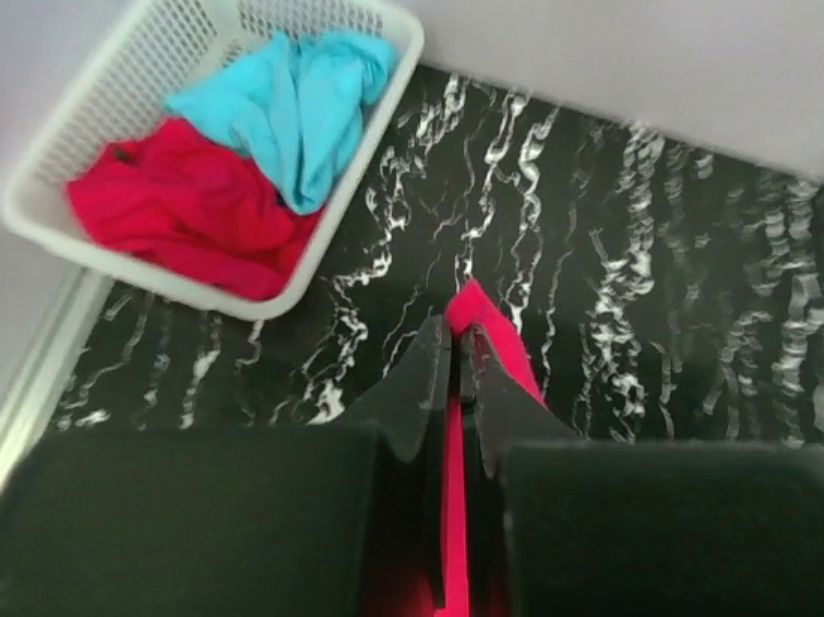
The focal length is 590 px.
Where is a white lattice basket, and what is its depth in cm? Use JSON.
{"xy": [215, 2], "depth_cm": 62.2}
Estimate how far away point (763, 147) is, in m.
0.707
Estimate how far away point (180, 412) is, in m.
0.531
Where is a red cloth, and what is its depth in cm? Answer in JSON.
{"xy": [171, 200], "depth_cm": 50.0}
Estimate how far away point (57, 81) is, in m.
0.508
